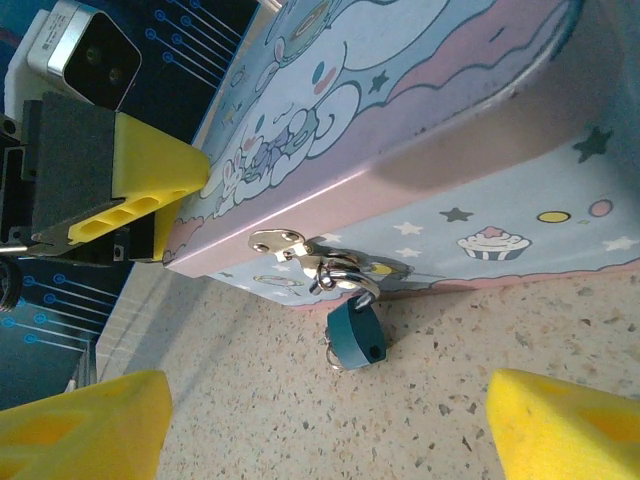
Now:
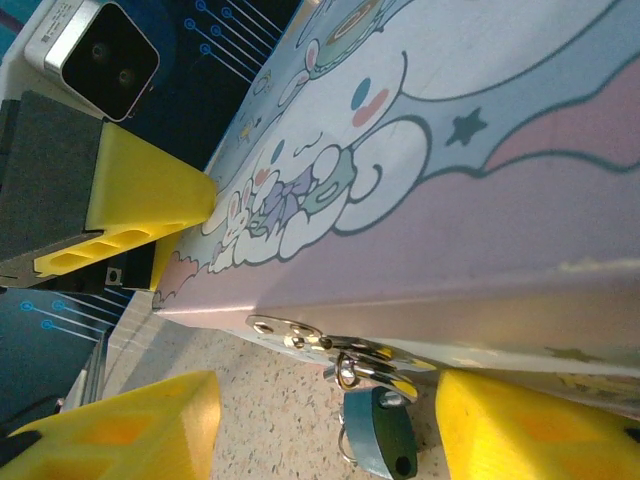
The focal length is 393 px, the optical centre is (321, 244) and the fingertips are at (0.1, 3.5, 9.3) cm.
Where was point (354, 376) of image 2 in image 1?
[331, 280]
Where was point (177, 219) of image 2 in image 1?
[181, 186]
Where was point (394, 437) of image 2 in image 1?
[367, 331]
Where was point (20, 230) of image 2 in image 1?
[58, 203]
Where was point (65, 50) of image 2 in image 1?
[65, 55]
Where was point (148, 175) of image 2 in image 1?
[156, 152]
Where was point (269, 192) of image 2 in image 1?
[257, 151]
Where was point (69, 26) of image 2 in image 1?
[65, 34]
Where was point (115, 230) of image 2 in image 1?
[134, 197]
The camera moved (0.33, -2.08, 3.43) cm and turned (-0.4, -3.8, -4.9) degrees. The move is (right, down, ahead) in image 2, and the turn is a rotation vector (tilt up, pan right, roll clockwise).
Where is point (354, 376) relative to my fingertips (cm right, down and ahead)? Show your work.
In image 1: (331, 280)
Lens distortion: small
With the camera's turn undone = (331, 280) rotated by (0.4, 3.8, 4.9) degrees = (354, 279)
Disparity in y = 279 - 376 = -97 px
Pixels from centre = 279 - 244 = 35 px
Depth = (focal length * move down - pixels from centre * move ahead) / disparity = (393 * (-2.08) - 35 * 3.43) / (-97) = (-817.44 - 120.05) / (-97) = -937.49 / (-97) = 9.7 cm
Right of the camera = (x - centre x) * depth / focal length = (354 - 321) * 9.7 / 393 = 0.8 cm
Down from the camera = (y - centre y) * depth / focal length = (376 - 244) * 9.7 / 393 = 3.3 cm
From the fingertips = (right, down, depth) - fingertips = (0.8, 3.3, 9.7) - (0.1, 3.5, 9.3) = (0.7, -0.2, 0.4) cm
Between the fingers? yes
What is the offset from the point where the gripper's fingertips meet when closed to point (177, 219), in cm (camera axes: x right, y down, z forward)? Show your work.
In image 1: (181, 186)
Lens distortion: small
With the camera's turn undone = (181, 186) rotated by (0.4, 3.8, 4.9) degrees = (215, 174)
Disparity in y = 174 - 219 = -45 px
Pixels from centre = 174 - 244 = -70 px
Depth = (focal length * move down - pixels from centre * move ahead) / disparity = (393 * (-2.08) - (-70) * 3.43) / (-45) = (-817.44 - (-240.1)) / (-45) = -577.34 / (-45) = 12.8 cm
Right of the camera = (x - centre x) * depth / focal length = (177 - 321) * 12.8 / 393 = -4.7 cm
Down from the camera = (y - centre y) * depth / focal length = (219 - 244) * 12.8 / 393 = -0.8 cm
From the fingertips = (right, down, depth) - fingertips = (-4.7, -0.8, 12.8) - (0.1, 3.5, 9.3) = (-4.8, -4.3, 3.5) cm
Between the fingers? no
